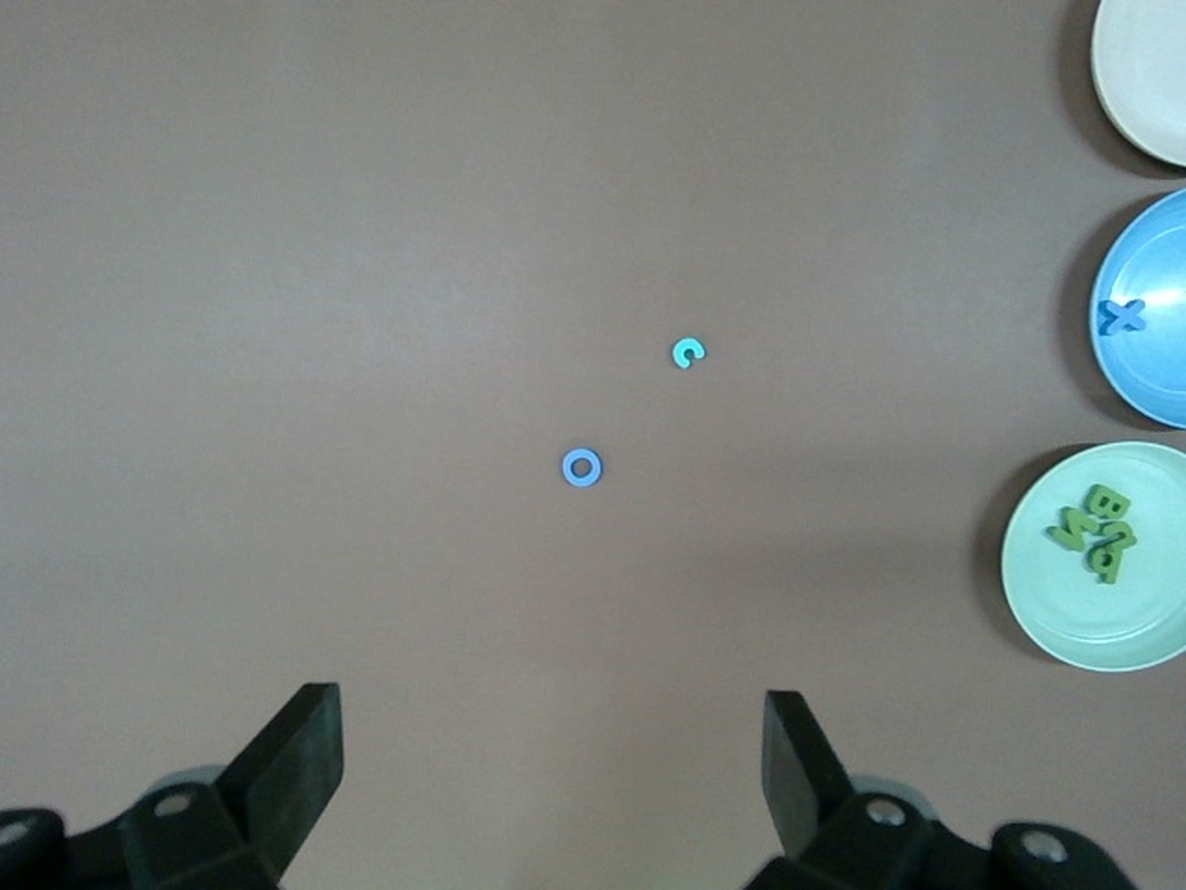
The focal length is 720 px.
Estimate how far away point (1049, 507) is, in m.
0.613
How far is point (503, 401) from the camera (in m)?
0.619
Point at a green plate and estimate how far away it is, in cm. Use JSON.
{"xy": [1122, 625], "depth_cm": 62.4}
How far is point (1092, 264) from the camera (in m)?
0.596
